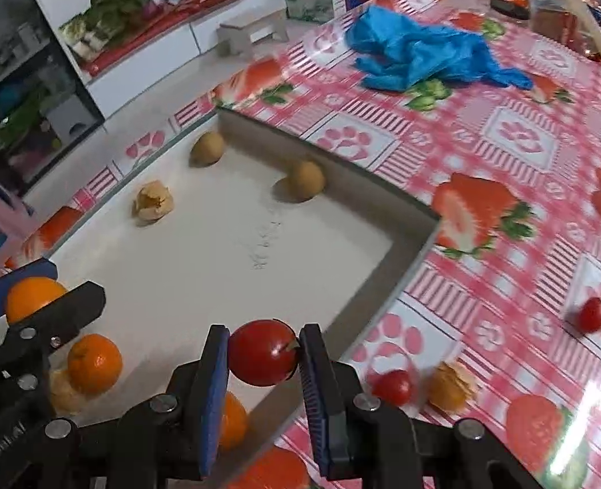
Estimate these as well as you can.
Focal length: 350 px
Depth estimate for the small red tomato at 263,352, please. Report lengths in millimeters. 108 mm.
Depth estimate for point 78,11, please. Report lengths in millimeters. 1071 mm.
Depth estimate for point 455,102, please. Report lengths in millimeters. 309 mm.
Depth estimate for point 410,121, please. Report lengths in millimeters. 299 mm.
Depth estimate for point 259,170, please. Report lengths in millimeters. 277 mm.
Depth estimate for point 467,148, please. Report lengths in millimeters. 274 mm.
